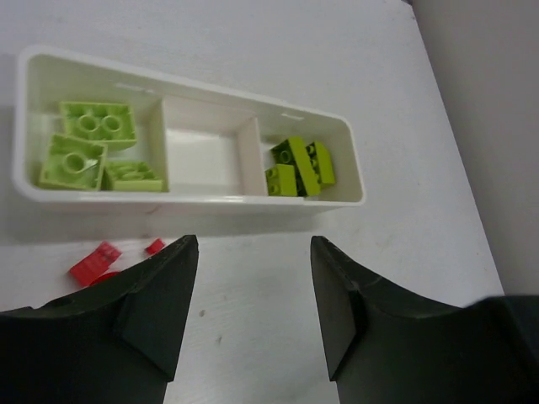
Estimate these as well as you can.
A rangefinder aimed at the lime studded brick at <321, 159> accidentally measured the green brick at <124, 176> instead. Is the resulting reading for the lime studded brick at <321, 159> too high or too low?
Answer: Too low.
If this photo were mirrored horizontally, would the green brick at <124, 176> appear to the left or right of the lime studded brick at <321, 159>?
Answer: Right.
If the lime studded brick at <321, 159> and the green block at <73, 166> were packed in a box in reverse order from how the photo shows them, which side would the green block at <73, 166> be on, right or left?
Answer: Right.
Would the green block at <73, 166> need a longer hook than the lime studded brick at <321, 159> to pull it in to the camera?
Answer: No.
